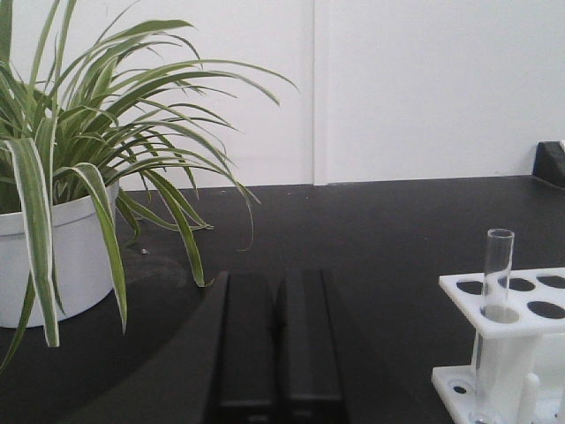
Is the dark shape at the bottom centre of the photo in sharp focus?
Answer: No, it looks blurry and out of focus.
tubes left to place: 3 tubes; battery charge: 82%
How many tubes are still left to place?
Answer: There are 3 tubes left to place.
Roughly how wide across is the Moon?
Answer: About 3,475 kilometres
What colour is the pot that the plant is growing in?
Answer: White
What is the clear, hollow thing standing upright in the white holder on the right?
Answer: A test tube
Checking: how far is the point at 146,341 from the potted spider plant located at 80,177 (cm)?
Answer: 17.0 centimeters
Can you tell if the black worktop located at 380,230 is closer to the camera than the potted spider plant located at 80,177?
Answer: Nope
Can you tell me whether the point at 89,391 or the point at 285,376 is closer to the camera?
Answer: The point at 285,376
